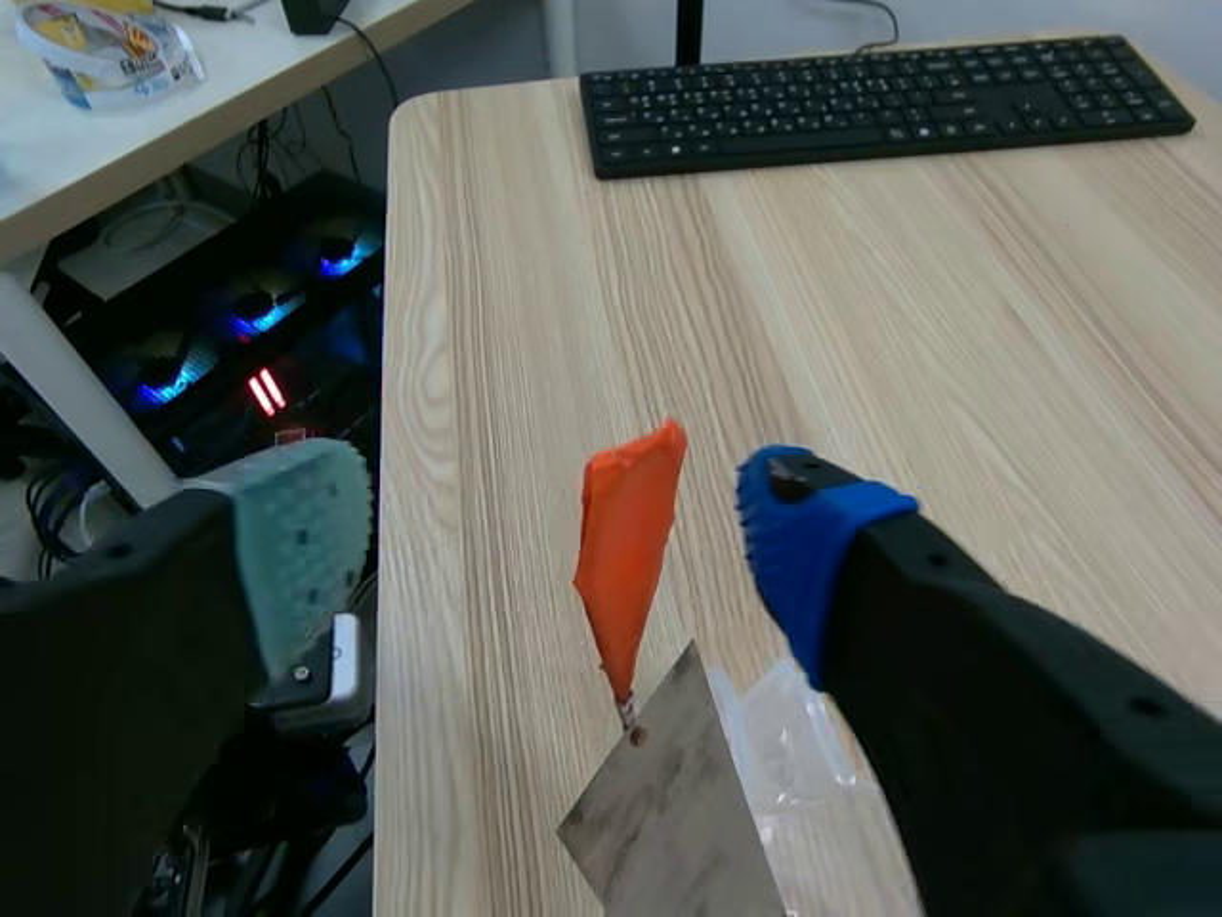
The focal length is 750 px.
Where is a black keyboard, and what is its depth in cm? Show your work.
Pixel: (881, 106)
Edge pixels: (584, 127), (1161, 83)
Size in pixels = sqrt((1161 - 584)^2 + (127 - 83)^2) = 579 px
Actual size ≈ 40.8 cm
Depth = focal length * actual size / size in pixels = 750 * 40.8 / 579 = 52.8 cm
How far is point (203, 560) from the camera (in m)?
0.093
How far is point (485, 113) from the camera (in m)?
0.541
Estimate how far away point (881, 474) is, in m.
0.339
